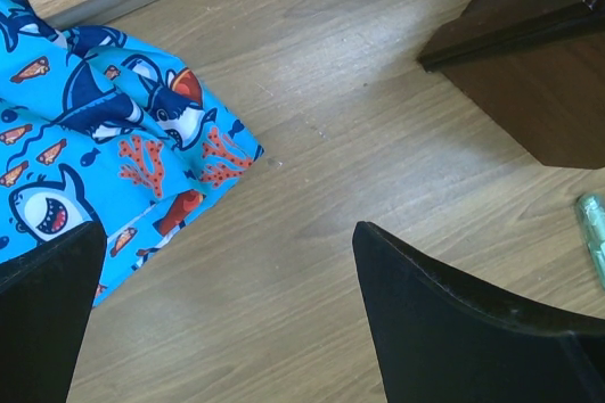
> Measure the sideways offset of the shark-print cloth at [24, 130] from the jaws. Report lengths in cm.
For the shark-print cloth at [24, 130]: 14.0 cm left.
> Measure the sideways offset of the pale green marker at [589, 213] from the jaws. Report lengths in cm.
For the pale green marker at [589, 213]: 27.3 cm right.
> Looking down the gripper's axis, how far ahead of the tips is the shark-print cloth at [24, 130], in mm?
Estimated 129 mm.
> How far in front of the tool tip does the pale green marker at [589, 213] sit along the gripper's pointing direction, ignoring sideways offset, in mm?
I'd say 117 mm.
